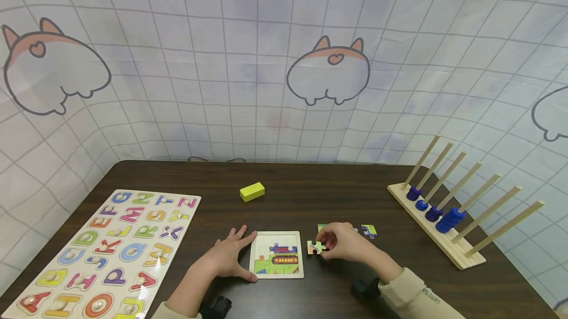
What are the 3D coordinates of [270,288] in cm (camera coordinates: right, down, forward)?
(-2.8, 27.3, 42.3)

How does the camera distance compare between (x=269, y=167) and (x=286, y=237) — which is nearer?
(x=286, y=237)

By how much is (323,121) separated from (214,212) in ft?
1.324

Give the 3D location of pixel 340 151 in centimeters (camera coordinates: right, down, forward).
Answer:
(18.4, -3.1, 73.3)

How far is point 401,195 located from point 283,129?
1.319 feet

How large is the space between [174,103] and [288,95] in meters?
0.305

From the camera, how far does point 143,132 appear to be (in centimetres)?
64.5

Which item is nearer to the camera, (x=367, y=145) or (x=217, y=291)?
(x=217, y=291)

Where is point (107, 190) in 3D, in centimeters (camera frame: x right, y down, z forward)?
(-46.7, 9.0, 58.1)

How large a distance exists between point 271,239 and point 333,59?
1.556 feet

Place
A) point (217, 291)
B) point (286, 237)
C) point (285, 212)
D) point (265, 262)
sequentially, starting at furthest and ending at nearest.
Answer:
point (285, 212)
point (286, 237)
point (265, 262)
point (217, 291)

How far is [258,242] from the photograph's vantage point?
494mm

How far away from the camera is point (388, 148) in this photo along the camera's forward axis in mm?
714

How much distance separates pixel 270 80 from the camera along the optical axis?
55.2 centimetres

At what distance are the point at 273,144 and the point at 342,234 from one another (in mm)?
383

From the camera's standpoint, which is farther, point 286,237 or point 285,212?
point 285,212

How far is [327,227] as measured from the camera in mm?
451

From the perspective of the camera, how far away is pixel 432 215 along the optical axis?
0.558 meters

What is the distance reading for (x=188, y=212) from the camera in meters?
0.541

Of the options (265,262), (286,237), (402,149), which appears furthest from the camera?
(402,149)

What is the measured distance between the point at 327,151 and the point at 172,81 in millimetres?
492

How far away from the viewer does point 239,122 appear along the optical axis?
0.638 m

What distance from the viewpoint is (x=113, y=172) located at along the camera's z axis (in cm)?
63.5
